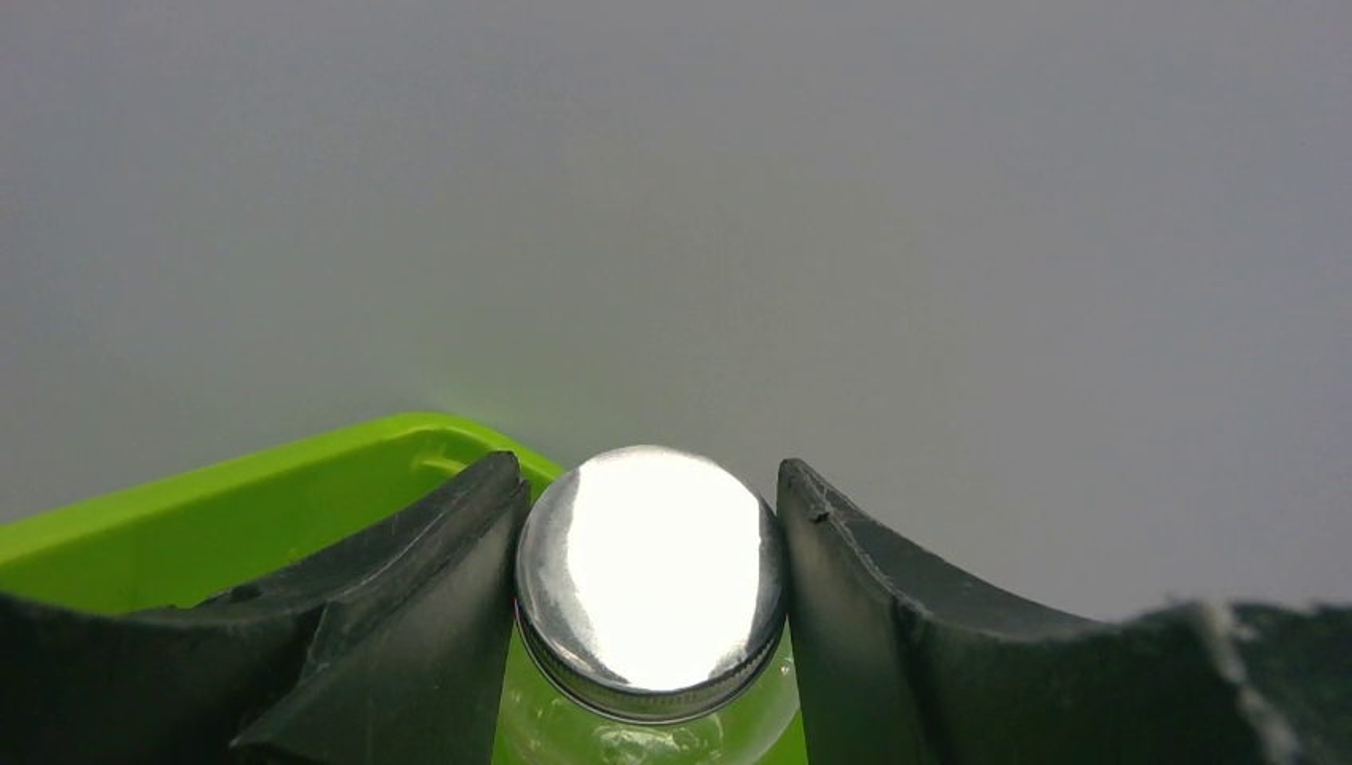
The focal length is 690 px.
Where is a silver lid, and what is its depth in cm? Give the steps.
Location: (649, 550)
Edges: (651, 447), (651, 721)
Size in pixels = 721 − 447 = 274 px
Actual size ≈ 5.2 cm
Depth = focal length × actual size ÷ size in pixels = 690 × 5.2 ÷ 274 = 13.1 cm
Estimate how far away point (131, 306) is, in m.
0.372
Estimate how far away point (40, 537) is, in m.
0.221
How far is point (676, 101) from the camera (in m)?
0.349
